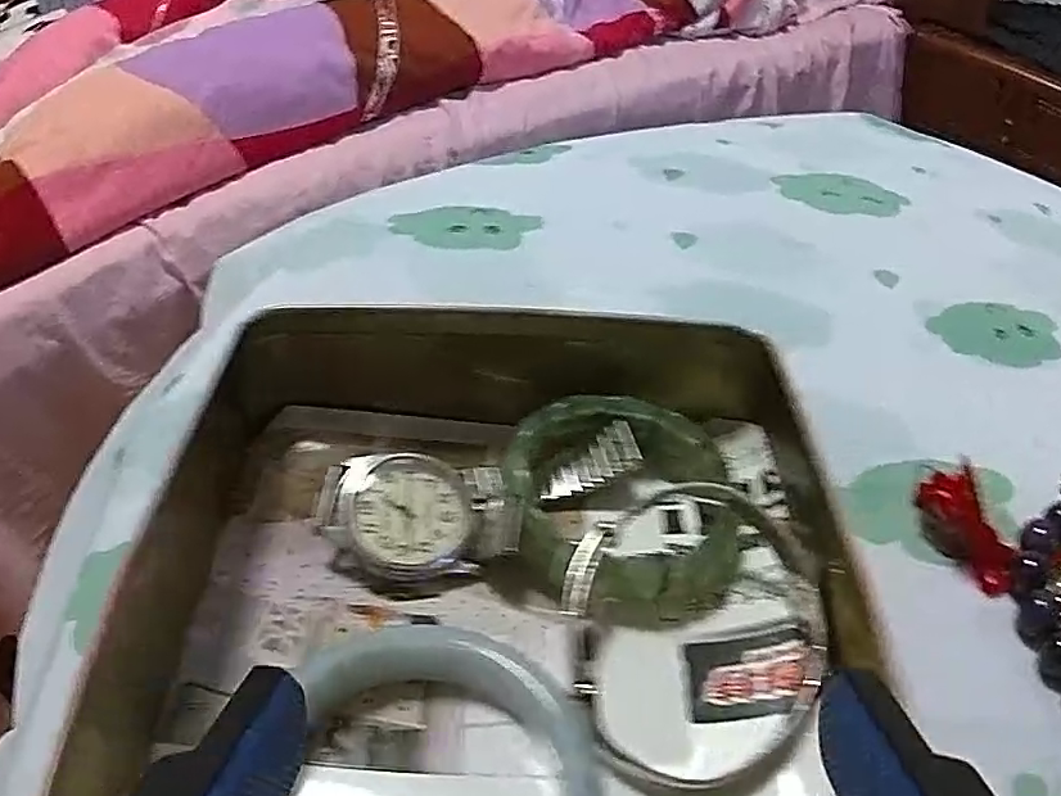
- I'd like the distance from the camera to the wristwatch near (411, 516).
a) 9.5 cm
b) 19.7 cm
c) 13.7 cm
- b
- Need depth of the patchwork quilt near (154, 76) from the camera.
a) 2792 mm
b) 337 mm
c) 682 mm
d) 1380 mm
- c
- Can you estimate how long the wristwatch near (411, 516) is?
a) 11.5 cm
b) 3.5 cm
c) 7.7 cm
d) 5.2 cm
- d
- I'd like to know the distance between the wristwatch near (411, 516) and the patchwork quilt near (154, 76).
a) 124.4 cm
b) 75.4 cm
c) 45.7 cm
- b
